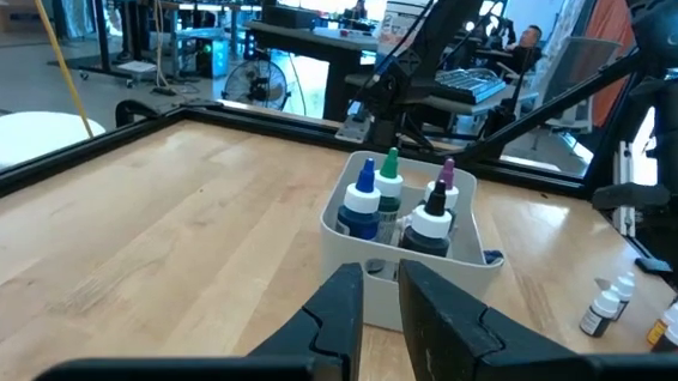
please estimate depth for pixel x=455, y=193 32.2 cm.
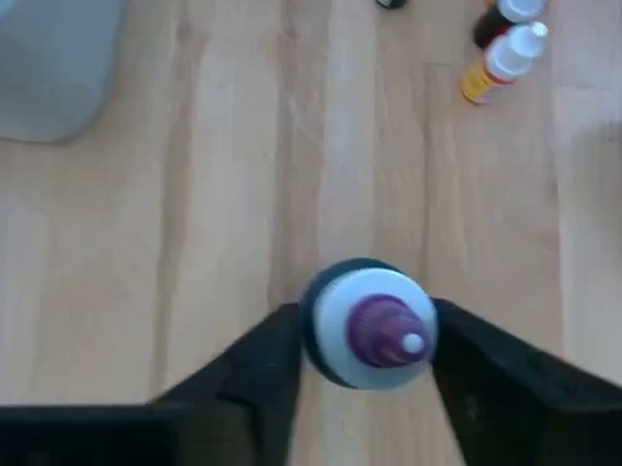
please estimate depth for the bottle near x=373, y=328 8.5 cm.
